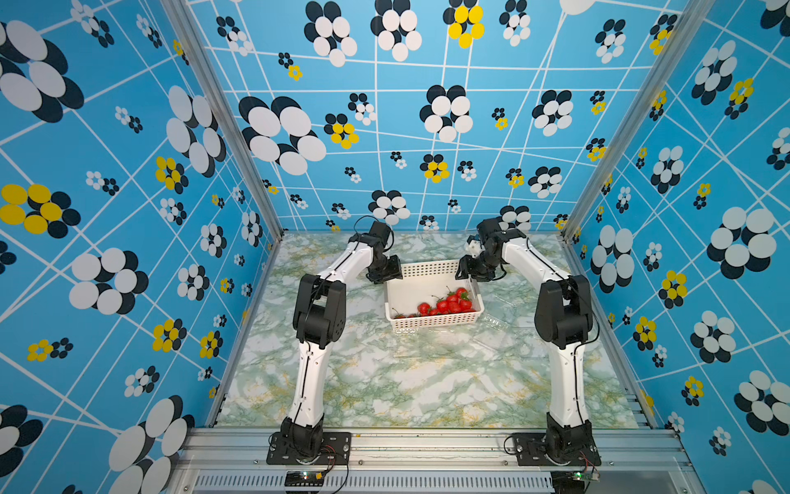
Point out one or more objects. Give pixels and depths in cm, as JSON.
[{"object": "white perforated plastic basket", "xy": [427, 294], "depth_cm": 104.6}, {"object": "aluminium front frame rail", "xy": [225, 460], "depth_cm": 74.7}, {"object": "circuit board", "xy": [565, 481], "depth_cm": 71.5}, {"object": "green circuit board", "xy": [291, 479], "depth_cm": 72.9}, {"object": "red strawberry cluster", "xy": [451, 304], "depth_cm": 97.5}, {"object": "red strawberry", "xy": [424, 308], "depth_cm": 97.5}]
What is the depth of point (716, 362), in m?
0.676
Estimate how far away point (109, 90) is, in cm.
55.0
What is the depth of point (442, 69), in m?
0.814
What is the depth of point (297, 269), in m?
1.118
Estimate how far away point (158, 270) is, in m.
0.671
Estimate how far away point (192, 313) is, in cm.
80.2
